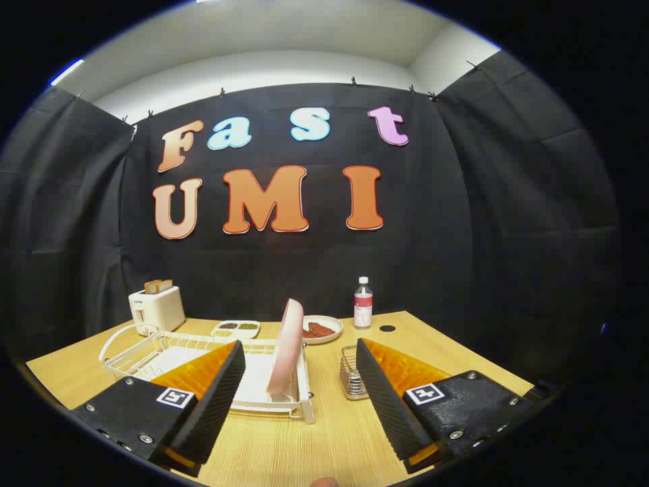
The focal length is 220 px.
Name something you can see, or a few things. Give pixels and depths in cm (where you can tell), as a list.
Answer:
- small metal wire basket (352, 380)
- cream toaster (156, 308): 49.8 cm
- pink plate (286, 352)
- white wire dish rack (156, 352)
- table (278, 446)
- bottle (363, 302): 64.8 cm

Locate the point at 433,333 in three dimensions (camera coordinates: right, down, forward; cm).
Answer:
(33.4, 30.0, 55.4)

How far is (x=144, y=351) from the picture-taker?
369 mm

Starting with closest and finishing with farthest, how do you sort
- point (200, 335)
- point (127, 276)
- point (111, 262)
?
point (200, 335) < point (111, 262) < point (127, 276)

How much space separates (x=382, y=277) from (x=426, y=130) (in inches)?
32.68

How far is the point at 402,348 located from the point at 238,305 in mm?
645

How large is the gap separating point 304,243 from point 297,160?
0.397 m

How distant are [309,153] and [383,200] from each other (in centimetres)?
37.5

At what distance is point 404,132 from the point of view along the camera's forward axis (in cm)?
88.8

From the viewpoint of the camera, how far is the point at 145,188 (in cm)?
80.9

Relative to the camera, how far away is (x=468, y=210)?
0.860 meters

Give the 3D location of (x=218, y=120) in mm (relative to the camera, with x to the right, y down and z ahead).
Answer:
(-496, -713, 846)

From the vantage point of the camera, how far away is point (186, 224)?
2.684ft

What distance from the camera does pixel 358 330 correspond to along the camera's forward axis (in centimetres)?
64.4

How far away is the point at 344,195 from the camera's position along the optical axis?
0.859 m

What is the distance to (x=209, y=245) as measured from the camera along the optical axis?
0.821 meters

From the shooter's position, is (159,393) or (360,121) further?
(360,121)
